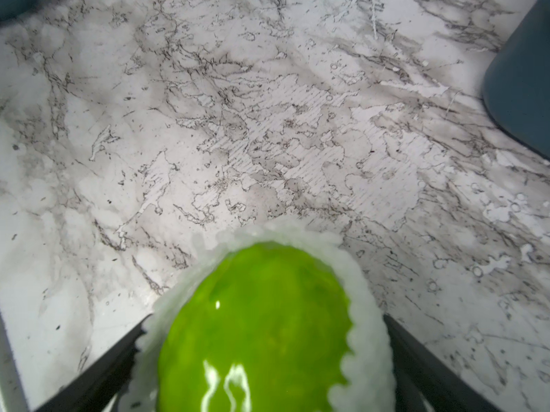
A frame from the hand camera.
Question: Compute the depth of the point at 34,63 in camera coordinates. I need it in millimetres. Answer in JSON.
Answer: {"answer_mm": 222}

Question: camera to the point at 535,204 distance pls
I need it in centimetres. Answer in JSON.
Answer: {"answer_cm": 14.5}

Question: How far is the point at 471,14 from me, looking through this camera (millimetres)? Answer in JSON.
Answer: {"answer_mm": 203}

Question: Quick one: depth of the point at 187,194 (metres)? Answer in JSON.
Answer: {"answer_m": 0.162}

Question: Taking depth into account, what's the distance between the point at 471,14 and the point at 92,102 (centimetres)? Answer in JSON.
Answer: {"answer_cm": 34.3}

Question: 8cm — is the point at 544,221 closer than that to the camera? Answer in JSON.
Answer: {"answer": false}

